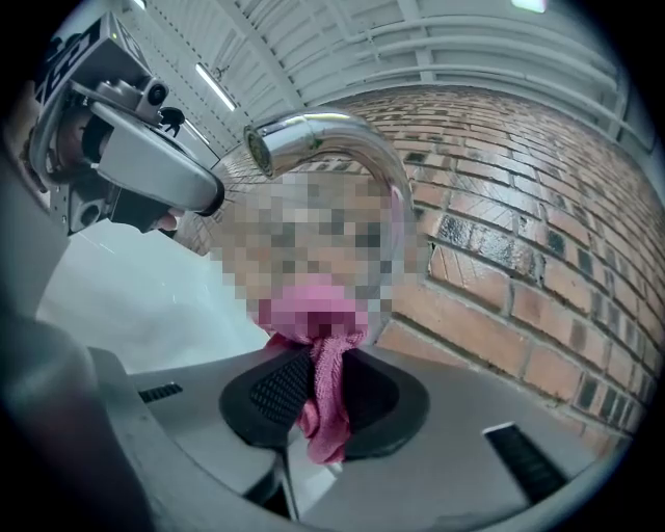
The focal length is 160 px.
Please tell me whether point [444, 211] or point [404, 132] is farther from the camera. Point [404, 132]
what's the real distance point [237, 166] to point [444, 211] Approx. 1474 mm
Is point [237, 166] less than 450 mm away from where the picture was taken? No
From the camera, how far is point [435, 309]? Approx. 165 mm
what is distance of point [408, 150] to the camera Approx. 312 mm
